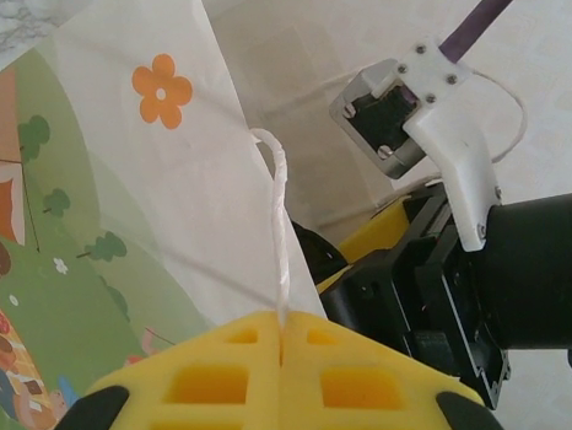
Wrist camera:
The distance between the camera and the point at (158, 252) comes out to 0.184 m.
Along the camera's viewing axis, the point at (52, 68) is 0.180 m out.
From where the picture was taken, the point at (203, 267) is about 0.177 m away.
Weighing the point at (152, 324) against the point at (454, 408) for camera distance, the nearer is the point at (454, 408).
